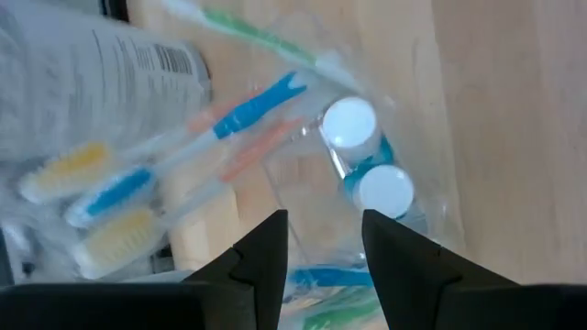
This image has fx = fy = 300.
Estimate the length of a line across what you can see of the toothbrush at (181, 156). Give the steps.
Real size: about 12.5 cm
Opposite edges: (69, 223), (302, 85)
Size in the image = sqrt((302 - 69)^2 + (223 - 85)^2) = 271 px
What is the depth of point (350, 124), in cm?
13.7
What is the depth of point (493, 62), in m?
0.172
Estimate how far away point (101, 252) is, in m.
0.112
